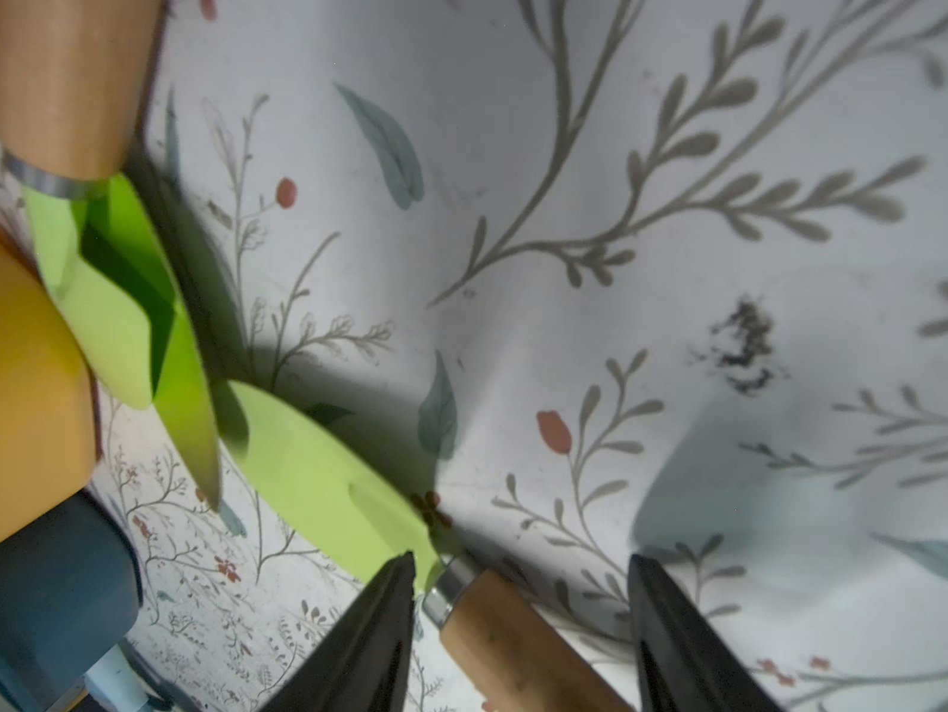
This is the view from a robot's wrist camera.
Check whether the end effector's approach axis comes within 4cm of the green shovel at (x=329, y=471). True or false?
False.

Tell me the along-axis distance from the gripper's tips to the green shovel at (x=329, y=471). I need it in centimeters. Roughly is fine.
Approx. 3cm.

